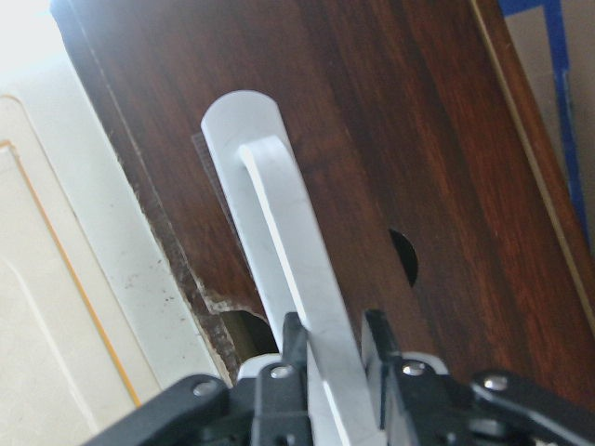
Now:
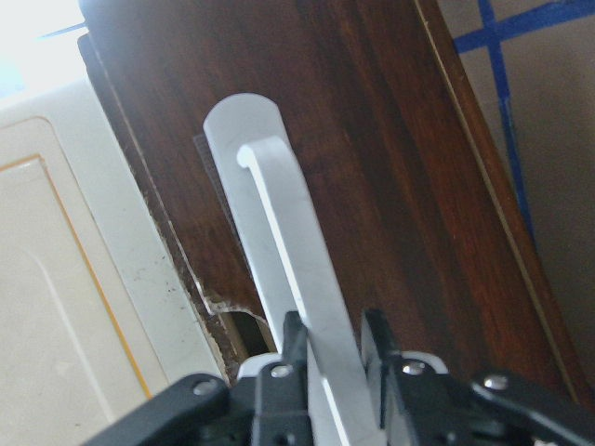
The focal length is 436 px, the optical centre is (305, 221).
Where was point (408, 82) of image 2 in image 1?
[445, 51]
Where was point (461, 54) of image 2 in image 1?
[507, 17]
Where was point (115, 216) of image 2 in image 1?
[101, 213]
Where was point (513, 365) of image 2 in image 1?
[559, 378]
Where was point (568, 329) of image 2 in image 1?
out of view
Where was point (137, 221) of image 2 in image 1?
[127, 219]
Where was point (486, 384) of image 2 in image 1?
on the gripper
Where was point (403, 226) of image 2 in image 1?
[437, 221]
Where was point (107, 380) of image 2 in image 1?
[97, 402]
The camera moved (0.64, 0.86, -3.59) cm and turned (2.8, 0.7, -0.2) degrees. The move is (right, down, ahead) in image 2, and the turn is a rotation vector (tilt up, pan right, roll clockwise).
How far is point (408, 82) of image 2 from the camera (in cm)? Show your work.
Same point in image 1: (445, 51)
Lens distortion: small
With the camera's turn undone = (445, 51) rotated by (-2.8, -0.7, 0.2) degrees = (437, 76)
Disparity in x = 437 - 408 = 29 px
Pixels from centre = 437 - 305 = 132 px
Depth = (focal length * move right - pixels from centre * move ahead) / disparity = (436 * 0.64 - 132 * (-3.59)) / 29 = (279.04 - (-473.88)) / 29 = 752.92 / 29 = 26.0 cm
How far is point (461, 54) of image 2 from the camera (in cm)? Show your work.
Same point in image 1: (507, 17)
Lens distortion: small
With the camera's turn undone = (507, 17) rotated by (-2.8, -0.7, 0.2) degrees = (497, 44)
Disparity in x = 497 - 461 = 36 px
Pixels from centre = 497 - 305 = 192 px
Depth = (focal length * move right - pixels from centre * move ahead) / disparity = (436 * 0.64 - 192 * (-3.59)) / 36 = (279.04 - (-689.28)) / 36 = 968.32 / 36 = 26.9 cm
